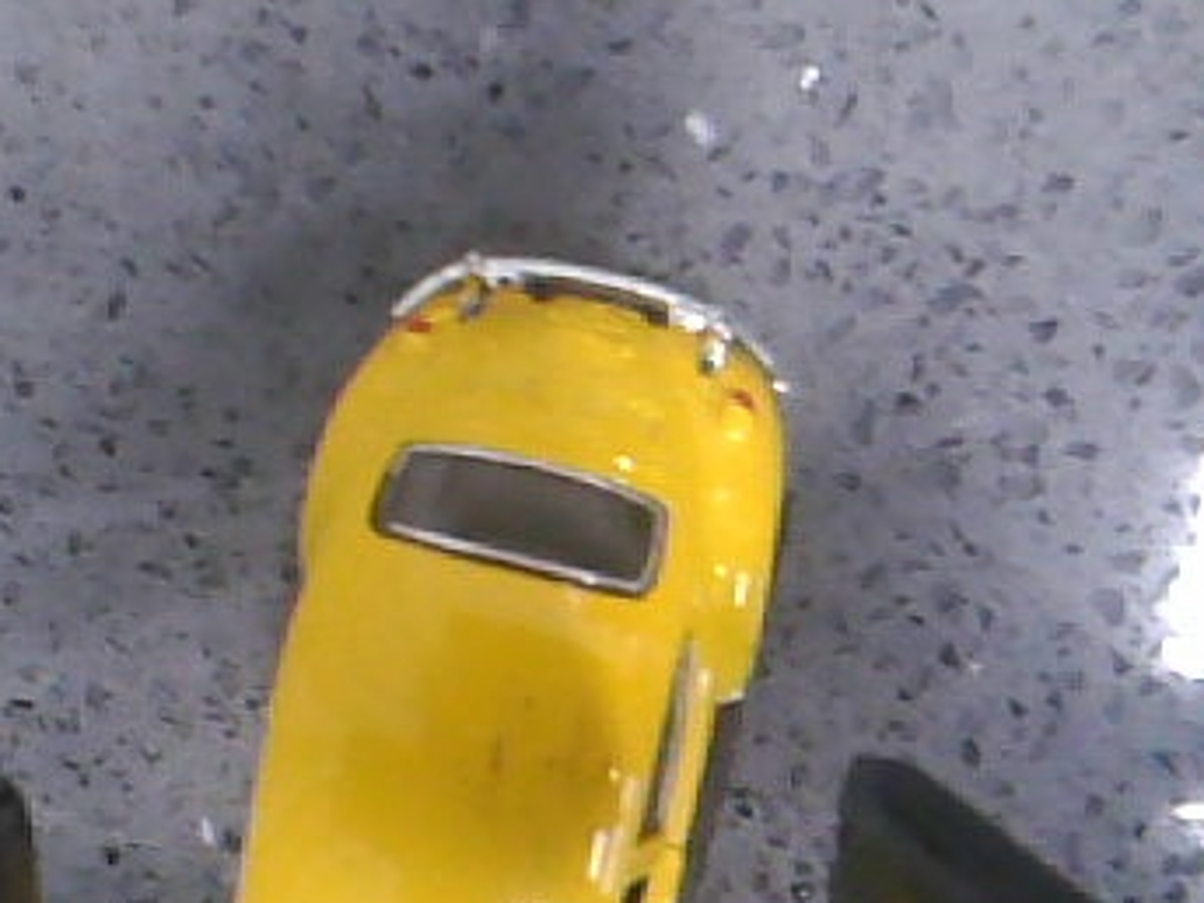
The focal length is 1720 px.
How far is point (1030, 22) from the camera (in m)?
0.168
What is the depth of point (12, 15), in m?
0.192
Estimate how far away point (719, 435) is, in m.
0.152
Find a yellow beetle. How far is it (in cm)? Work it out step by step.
Location: (547, 470)
Edge pixels: (262, 755), (686, 850)
Size in pixels = √((686 − 262)² + (850 − 755)²) = 435 px
True size ≈ 3.8 cm
Distance = focal length × true size ÷ size in pixels = 1720 × 3.8 ÷ 435 = 15.0 cm
